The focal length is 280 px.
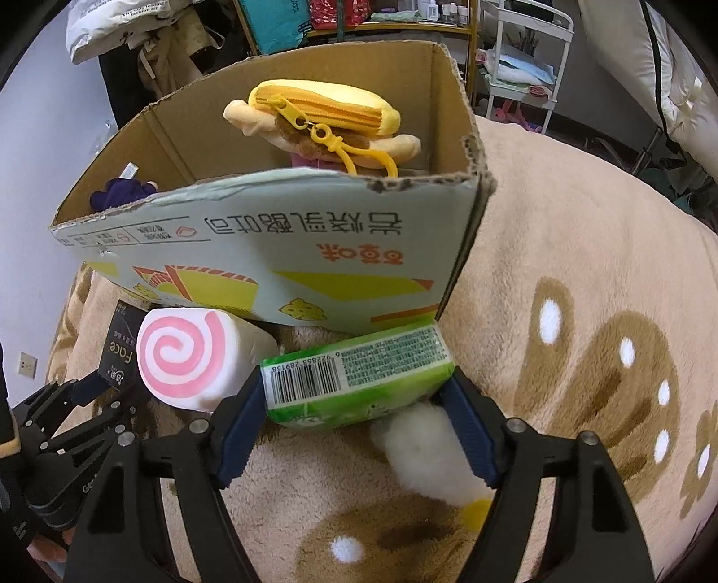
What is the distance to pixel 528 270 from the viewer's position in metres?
0.159

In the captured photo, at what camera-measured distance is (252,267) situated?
3.72 inches

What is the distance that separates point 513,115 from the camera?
73.2 centimetres

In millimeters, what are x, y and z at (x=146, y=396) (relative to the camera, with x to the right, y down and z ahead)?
(-149, 70, 145)

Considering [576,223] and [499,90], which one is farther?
[499,90]

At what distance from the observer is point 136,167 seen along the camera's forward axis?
0.157 m

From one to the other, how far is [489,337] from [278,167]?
0.213 metres

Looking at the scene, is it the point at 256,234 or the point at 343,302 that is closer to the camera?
the point at 256,234

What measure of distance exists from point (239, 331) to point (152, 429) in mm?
136

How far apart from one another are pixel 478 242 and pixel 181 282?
0.600ft

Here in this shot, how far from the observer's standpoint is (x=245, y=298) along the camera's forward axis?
0.415ft

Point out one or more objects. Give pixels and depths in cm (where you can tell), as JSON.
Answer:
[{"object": "white cart", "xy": [525, 58]}, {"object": "swirl roll", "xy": [189, 354], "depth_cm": 11.5}, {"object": "white fluffy toy", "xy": [426, 453]}, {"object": "box", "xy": [269, 251], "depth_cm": 8.3}, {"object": "yellow plush pouch", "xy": [323, 117], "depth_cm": 10.4}, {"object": "green tissue pack", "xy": [359, 377], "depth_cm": 9.9}]

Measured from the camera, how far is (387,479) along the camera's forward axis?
12.7 cm

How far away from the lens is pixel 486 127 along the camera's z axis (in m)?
0.233

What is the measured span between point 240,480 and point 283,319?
0.354 ft

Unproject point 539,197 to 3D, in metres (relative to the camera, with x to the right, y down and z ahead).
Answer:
(0.151, -0.083, 0.184)

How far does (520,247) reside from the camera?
167 mm

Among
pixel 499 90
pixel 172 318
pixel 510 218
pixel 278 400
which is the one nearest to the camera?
pixel 278 400
